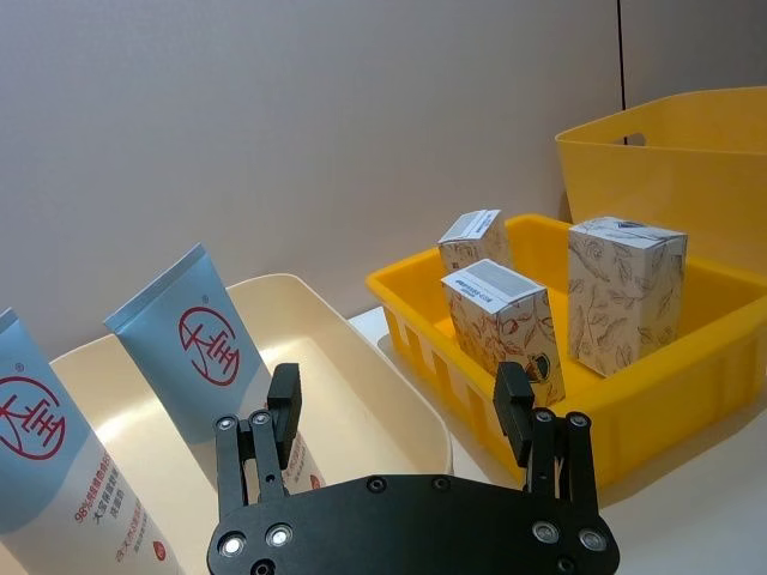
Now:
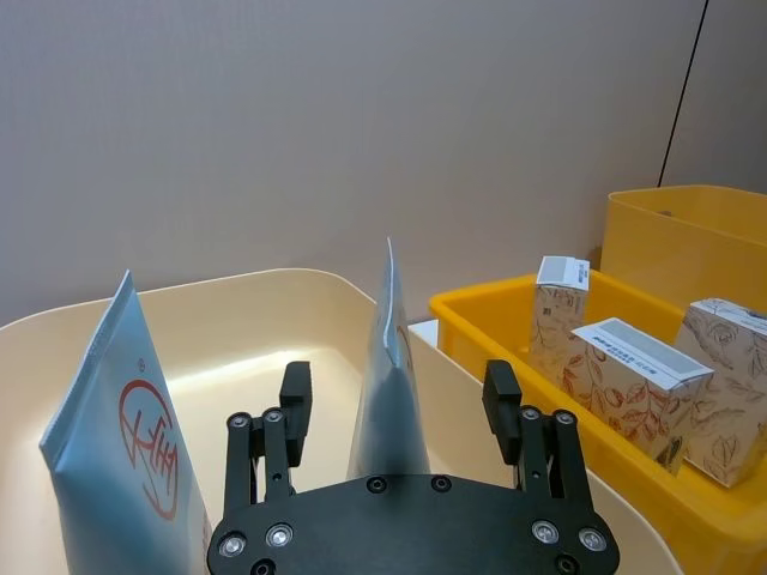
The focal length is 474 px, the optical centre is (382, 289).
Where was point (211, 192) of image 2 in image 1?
[171, 232]
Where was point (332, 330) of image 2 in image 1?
[302, 321]
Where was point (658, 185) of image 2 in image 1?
[622, 109]
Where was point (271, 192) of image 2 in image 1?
[221, 219]
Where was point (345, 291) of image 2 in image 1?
[299, 287]
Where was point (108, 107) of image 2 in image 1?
[73, 189]
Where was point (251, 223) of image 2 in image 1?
[212, 248]
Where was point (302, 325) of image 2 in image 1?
[280, 322]
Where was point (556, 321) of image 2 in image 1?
hidden
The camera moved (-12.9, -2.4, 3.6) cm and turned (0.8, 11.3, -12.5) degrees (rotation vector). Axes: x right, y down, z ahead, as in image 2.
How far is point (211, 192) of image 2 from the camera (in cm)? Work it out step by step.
Match in image 1: (171, 232)
Lens distortion: small
Corrected for the turn = (171, 232) rotated by (-0.8, -11.3, 12.5) degrees = (68, 172)
Parallax in x = 68 - 211 = -143 px
Pixels from centre = 68 - 382 = -314 px
Depth = (focal length * move right - pixels from centre * move ahead) / parallax = (474 * (-12.9) - (-314) * 3.6) / (-143) = (-6114.6 - (-1130.4)) / (-143) = -4984.2 / (-143) = 34.9 cm
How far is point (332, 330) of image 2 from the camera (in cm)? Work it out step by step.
Match in image 1: (302, 321)
Lens distortion: small
Corrected for the turn = (302, 321) rotated by (-0.8, -11.3, 12.5) degrees = (196, 300)
Parallax in x = 196 - 332 = -136 px
Pixels from centre = 196 - 382 = -186 px
Depth = (focal length * move right - pixels from centre * move ahead) / parallax = (474 * (-12.9) - (-186) * 3.6) / (-136) = (-6114.6 - (-669.6)) / (-136) = -5445 / (-136) = 40.0 cm
